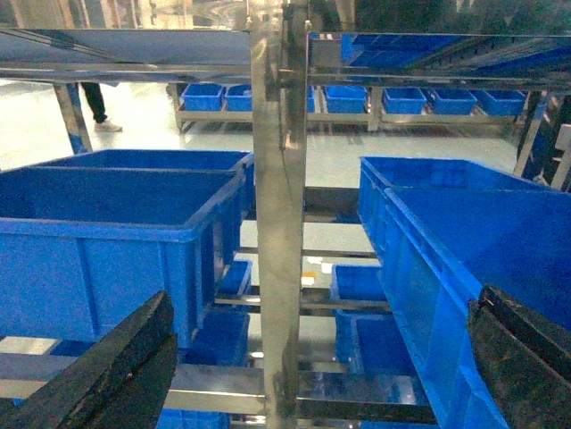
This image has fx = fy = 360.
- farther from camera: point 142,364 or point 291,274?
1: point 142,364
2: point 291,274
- 2
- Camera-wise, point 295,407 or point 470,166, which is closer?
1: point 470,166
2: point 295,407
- 2
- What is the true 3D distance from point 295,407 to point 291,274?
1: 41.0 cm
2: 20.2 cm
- 2
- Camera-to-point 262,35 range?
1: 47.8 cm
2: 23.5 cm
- 2
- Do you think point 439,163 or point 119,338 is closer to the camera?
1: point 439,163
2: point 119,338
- 2
